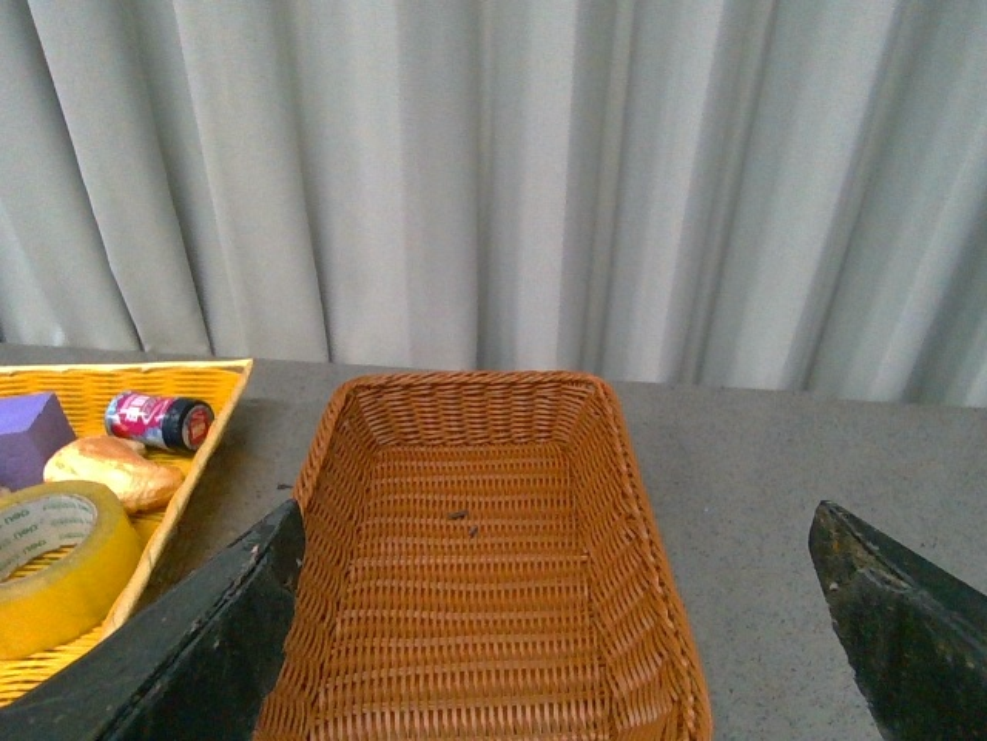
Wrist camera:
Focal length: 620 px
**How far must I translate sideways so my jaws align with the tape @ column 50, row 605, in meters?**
left 0.275

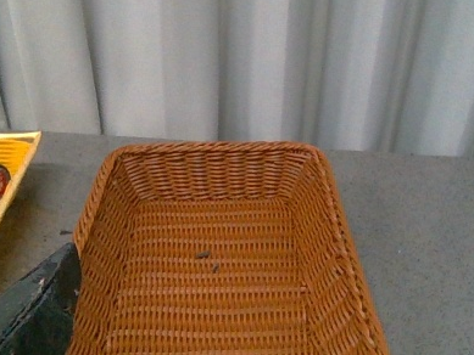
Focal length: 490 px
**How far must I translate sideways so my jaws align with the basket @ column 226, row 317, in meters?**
left 0.013

